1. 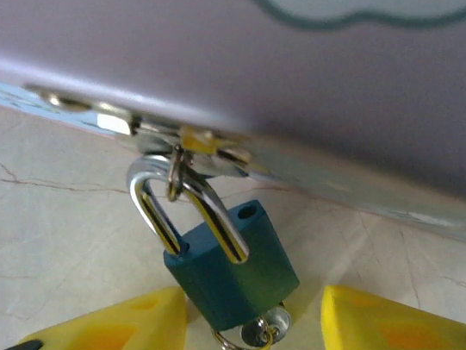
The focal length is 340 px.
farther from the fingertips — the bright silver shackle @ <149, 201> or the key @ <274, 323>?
the bright silver shackle
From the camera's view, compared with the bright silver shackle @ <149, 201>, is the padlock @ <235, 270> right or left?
right
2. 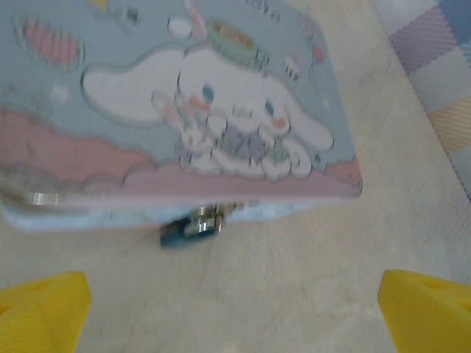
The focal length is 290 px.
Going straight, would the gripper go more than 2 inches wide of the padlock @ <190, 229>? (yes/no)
no
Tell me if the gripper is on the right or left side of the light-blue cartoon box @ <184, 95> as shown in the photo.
right
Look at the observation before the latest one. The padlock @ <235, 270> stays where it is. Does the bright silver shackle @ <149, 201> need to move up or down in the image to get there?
down
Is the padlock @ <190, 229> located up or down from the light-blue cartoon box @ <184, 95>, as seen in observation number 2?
down
